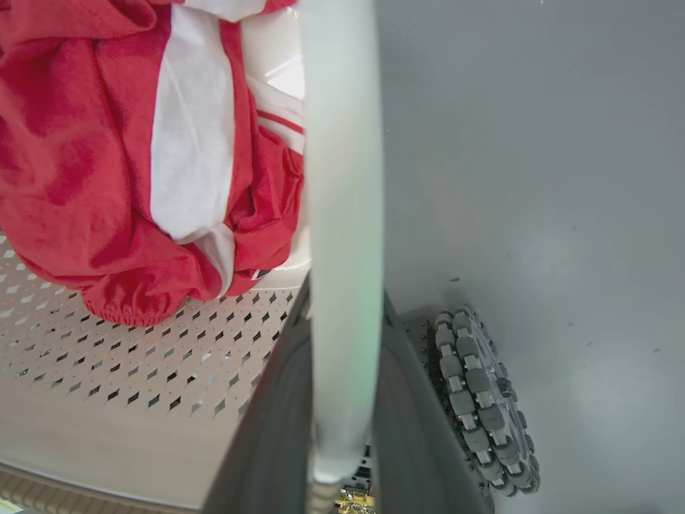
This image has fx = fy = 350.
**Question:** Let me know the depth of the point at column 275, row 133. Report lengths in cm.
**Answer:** 21.0

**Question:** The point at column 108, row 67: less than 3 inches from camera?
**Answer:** no

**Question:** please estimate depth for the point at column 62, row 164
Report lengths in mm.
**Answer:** 181

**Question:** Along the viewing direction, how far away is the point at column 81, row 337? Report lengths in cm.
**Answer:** 21.0

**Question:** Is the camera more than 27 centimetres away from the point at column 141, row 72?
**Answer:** no

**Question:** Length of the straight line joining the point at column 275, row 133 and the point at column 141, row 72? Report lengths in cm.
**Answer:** 7.5

